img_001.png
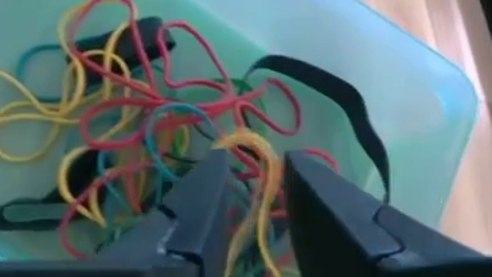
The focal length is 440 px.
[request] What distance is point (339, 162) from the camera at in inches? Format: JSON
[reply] {"result_in": 10.3}
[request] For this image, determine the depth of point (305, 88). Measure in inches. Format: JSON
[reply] {"result_in": 10.6}
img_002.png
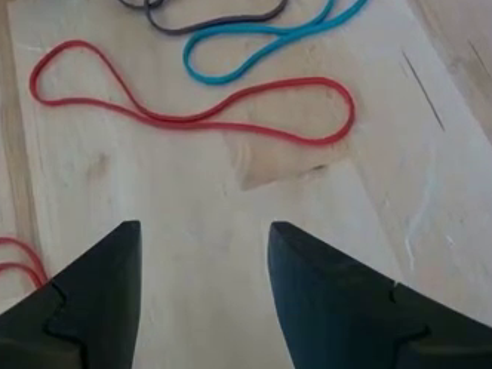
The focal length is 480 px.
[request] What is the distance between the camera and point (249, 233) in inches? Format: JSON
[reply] {"result_in": 7.3}
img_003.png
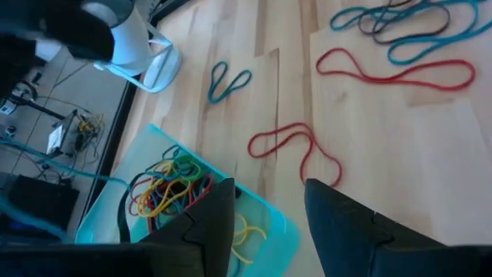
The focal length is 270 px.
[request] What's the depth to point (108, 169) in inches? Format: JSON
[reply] {"result_in": 19.7}
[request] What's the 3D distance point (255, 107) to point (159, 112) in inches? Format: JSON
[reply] {"result_in": 8.7}
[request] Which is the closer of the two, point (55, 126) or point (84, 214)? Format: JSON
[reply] {"result": "point (84, 214)"}
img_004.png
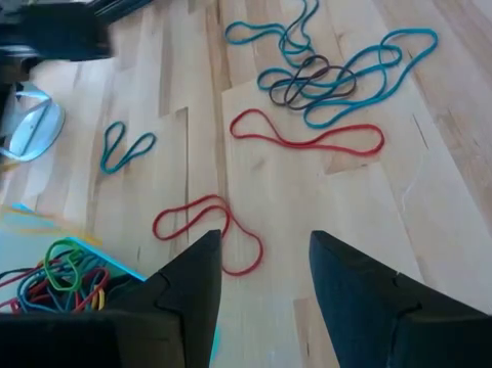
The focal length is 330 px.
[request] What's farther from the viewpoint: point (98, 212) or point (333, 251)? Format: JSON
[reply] {"result": "point (98, 212)"}
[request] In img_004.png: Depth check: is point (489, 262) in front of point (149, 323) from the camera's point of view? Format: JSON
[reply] {"result": false}
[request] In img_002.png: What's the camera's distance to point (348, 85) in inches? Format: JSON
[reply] {"result_in": 7.8}
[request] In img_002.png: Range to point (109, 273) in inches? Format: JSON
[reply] {"result_in": 3.0}
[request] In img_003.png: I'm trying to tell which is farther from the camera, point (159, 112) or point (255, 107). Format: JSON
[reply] {"result": "point (159, 112)"}
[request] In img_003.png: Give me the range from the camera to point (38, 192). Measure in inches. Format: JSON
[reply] {"result_in": 87.7}
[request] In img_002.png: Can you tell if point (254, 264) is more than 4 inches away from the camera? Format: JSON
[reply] {"result": true}
